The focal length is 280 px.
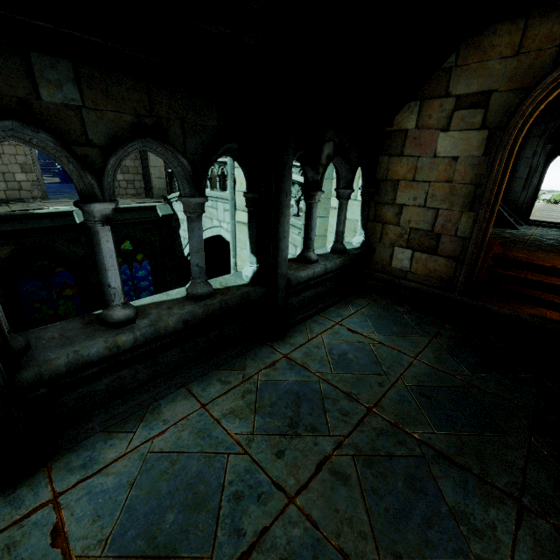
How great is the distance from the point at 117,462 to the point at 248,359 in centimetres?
186

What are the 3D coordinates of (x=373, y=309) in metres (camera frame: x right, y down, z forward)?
(1.86, 0.58, 5.59)

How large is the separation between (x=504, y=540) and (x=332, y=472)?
1.31 m

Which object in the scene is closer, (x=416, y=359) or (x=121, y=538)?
(x=121, y=538)

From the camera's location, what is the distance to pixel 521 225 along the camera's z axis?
9719 mm

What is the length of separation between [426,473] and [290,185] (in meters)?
3.49

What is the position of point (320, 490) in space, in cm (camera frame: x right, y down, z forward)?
(35, 181, 241)

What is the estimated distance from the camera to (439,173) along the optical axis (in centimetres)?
521

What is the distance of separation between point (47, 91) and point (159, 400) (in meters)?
3.06

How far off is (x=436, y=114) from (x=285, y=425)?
5673mm

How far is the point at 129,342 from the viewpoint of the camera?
9.25 feet

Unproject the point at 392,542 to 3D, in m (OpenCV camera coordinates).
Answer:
(0.84, 1.96, 2.09)

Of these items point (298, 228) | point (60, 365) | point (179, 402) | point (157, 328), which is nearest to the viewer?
point (60, 365)

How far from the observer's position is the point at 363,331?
482 cm

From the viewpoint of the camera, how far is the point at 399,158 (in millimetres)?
5633

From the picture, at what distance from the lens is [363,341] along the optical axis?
452 cm

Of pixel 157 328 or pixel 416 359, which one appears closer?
pixel 157 328

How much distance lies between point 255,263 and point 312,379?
5.88ft

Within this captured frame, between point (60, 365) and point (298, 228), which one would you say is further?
point (298, 228)

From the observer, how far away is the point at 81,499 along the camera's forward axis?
7.50 feet

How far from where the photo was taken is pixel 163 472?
250 centimetres

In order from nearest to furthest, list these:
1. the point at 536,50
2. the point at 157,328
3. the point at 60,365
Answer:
the point at 60,365
the point at 157,328
the point at 536,50

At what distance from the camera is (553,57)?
391 centimetres
